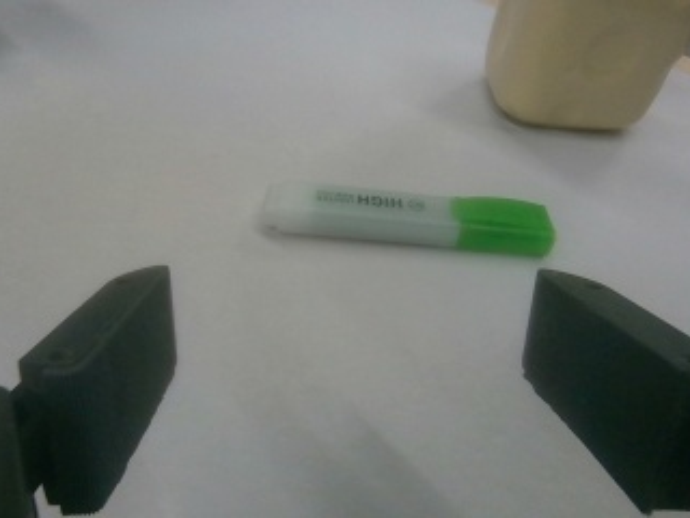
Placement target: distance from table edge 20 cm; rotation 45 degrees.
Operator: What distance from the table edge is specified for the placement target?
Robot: 20 cm
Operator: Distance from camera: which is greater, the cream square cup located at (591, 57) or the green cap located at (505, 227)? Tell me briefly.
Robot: The cream square cup is further.
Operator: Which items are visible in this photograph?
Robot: A highlighter with a green cap, part of a cream container and two dark gripper fingers are visible above a white surface.
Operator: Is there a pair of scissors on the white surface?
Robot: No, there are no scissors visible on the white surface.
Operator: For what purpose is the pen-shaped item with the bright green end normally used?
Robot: Highlighting or marking text
